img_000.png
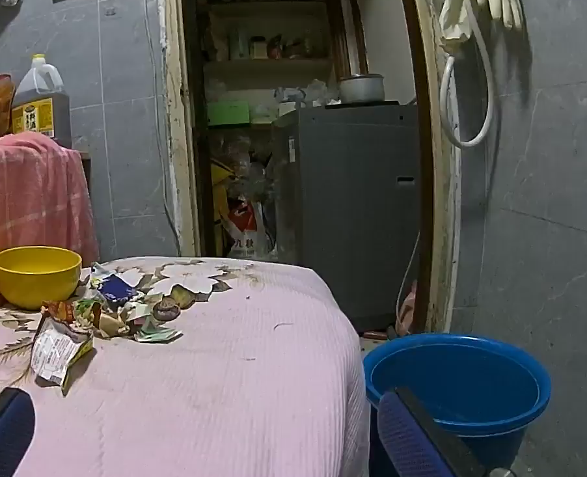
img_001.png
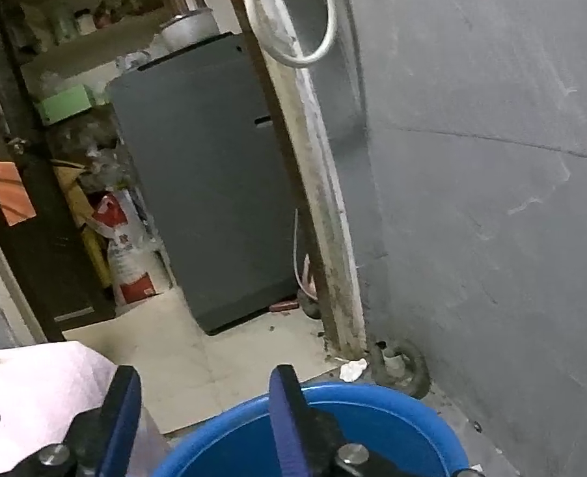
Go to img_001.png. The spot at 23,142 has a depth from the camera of 1.25 m.
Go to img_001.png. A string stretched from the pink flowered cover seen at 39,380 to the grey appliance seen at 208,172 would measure 0.87 m.
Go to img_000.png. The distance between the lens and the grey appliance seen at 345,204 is 1.39 m.
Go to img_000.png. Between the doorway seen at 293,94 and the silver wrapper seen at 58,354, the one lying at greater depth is the doorway.
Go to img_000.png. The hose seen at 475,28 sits 0.83 m from the camera.
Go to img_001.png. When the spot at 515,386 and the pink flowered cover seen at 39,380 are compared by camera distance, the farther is the spot at 515,386.
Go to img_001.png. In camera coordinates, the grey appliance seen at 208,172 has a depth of 1.11 m.
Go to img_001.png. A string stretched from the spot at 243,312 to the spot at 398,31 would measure 0.98 m.
